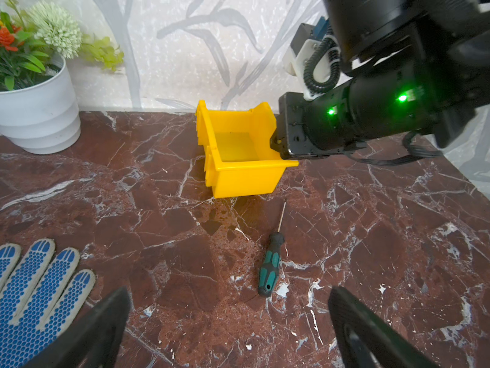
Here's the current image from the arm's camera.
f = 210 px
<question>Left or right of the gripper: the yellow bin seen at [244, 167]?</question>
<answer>I'm going with right.</answer>
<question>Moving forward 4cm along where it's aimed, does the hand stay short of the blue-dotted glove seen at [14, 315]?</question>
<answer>Yep</answer>
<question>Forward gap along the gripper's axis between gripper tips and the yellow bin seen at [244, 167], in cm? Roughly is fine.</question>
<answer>About 20cm, forward only.</answer>
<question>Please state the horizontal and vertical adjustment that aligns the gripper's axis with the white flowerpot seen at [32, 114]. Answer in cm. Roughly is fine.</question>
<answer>The alignment correction needed for the white flowerpot seen at [32, 114] in the gripper's frame is 26cm to the left and 4cm up.</answer>
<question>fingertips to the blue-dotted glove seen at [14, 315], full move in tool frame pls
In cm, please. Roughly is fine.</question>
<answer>Using the gripper's own axes, the move from the fingertips to the blue-dotted glove seen at [14, 315] is 22cm to the left, 13cm down and 8cm forward.</answer>
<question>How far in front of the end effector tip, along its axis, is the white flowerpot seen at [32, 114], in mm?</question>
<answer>Roughly 228mm ahead of the tips.</answer>
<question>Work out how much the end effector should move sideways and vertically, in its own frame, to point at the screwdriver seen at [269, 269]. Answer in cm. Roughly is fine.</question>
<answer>The alignment correction needed for the screwdriver seen at [269, 269] in the end effector's frame is 6cm to the right and 13cm down.</answer>
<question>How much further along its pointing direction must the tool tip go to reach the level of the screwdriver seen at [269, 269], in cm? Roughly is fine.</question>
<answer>Roughly 13cm.</answer>
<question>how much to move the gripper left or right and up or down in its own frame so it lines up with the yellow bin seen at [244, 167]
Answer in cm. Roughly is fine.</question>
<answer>In the gripper's frame, pointing the fingers straight at the yellow bin seen at [244, 167] calls for a shift of 3cm to the right and 2cm down.</answer>
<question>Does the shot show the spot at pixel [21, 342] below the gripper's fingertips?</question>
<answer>Yep.</answer>
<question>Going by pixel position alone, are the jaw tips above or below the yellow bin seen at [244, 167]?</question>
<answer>The jaw tips appear below the yellow bin seen at [244, 167] in the frame.</answer>
